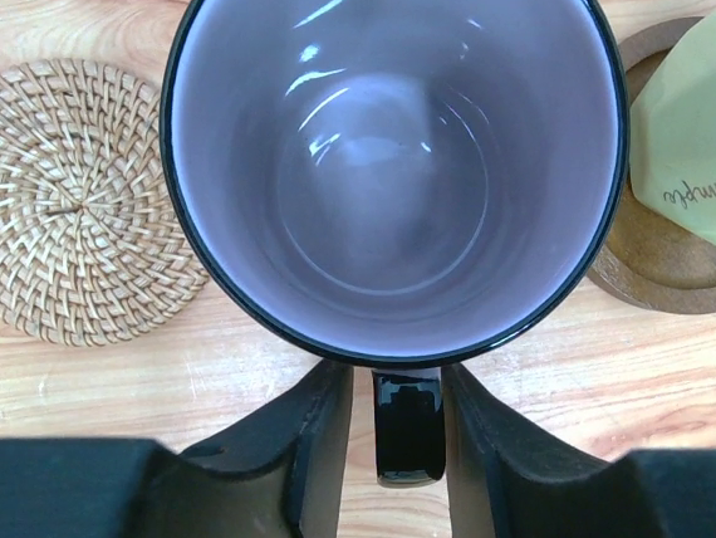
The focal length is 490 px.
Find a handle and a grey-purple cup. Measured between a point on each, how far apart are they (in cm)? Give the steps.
Handle: at (407, 397), depth ≈ 12.1 cm
Grey-purple cup: at (396, 169), depth ≈ 15.4 cm
Offset across the image ≈ 6.5 cm
Depth offset = 15.4 − 12.1 = 3.3 cm
Distance = √(offset across the image² + depth offset²) = √(6.5² + 3.3²) = 7.3 cm
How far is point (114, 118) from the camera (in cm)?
17.2
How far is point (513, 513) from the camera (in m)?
0.05
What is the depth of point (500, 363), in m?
0.19
